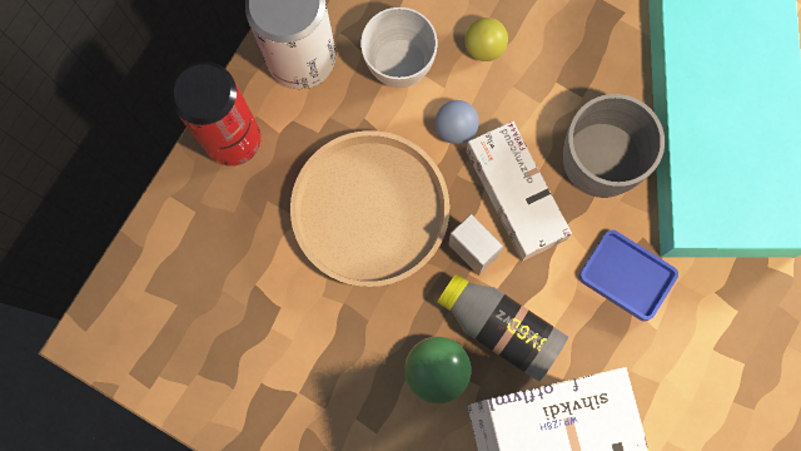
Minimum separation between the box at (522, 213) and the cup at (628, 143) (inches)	1.0in
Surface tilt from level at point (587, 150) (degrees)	0 degrees
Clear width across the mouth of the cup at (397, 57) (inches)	2.5in
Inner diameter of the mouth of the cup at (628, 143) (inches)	2.9in
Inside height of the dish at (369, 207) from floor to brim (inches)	0.6in
